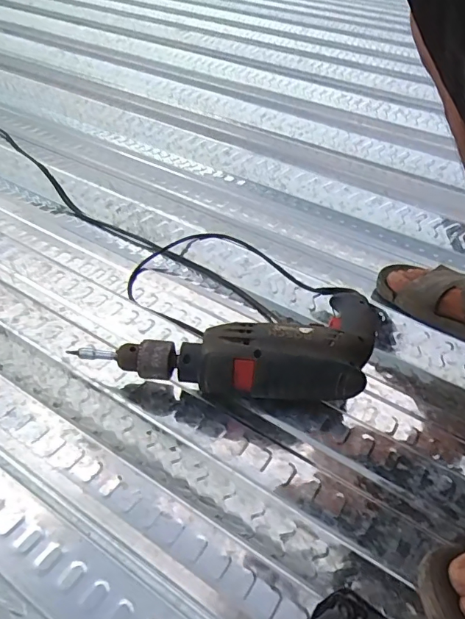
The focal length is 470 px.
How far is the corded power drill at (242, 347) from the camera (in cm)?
49.5
